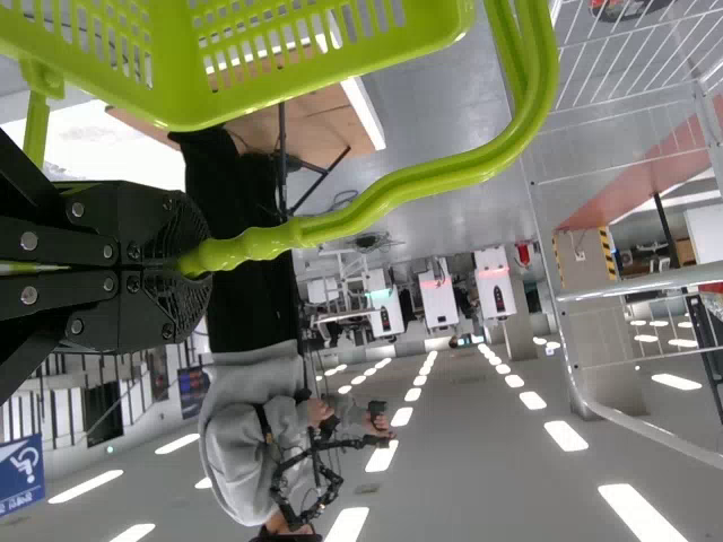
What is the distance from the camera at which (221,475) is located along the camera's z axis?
1459 millimetres

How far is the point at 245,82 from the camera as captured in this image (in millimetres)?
390

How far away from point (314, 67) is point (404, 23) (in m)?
0.080

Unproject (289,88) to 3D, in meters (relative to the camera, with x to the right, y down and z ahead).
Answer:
(-0.060, -0.151, 0.374)

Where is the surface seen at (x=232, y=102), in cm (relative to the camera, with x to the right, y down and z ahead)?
(-11.4, -14.7, 39.3)

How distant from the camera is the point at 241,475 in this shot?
1.445 meters

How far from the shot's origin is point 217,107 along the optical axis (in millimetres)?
395

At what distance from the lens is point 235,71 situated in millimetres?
397

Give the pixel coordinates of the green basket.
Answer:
(170, 79)

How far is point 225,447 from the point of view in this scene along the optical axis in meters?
1.449

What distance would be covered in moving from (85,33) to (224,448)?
4.546 feet

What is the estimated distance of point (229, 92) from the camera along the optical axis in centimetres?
39.4

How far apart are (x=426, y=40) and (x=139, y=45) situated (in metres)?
0.233

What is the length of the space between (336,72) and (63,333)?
0.282m

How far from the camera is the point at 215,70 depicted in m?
0.397
